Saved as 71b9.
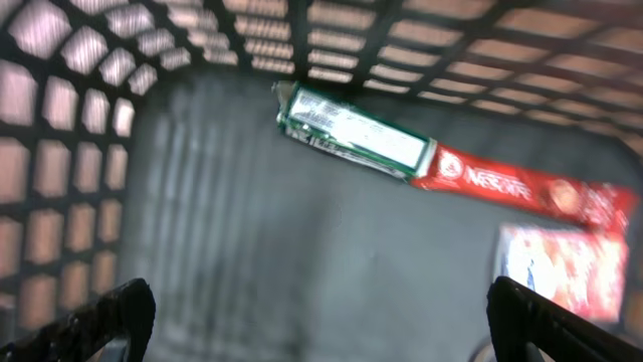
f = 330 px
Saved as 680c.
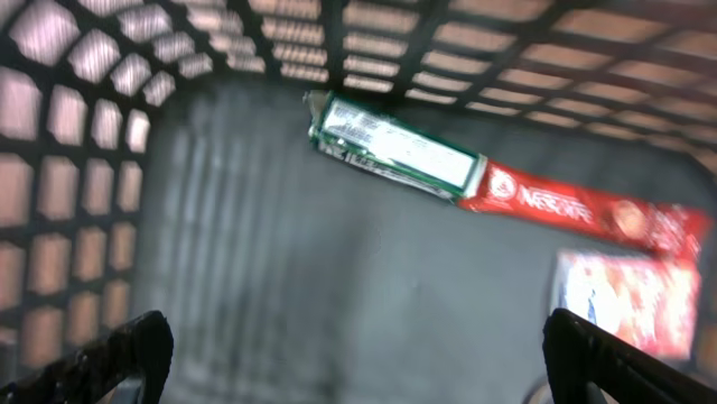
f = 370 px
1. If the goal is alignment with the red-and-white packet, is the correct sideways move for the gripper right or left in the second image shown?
right
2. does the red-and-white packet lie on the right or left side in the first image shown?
right
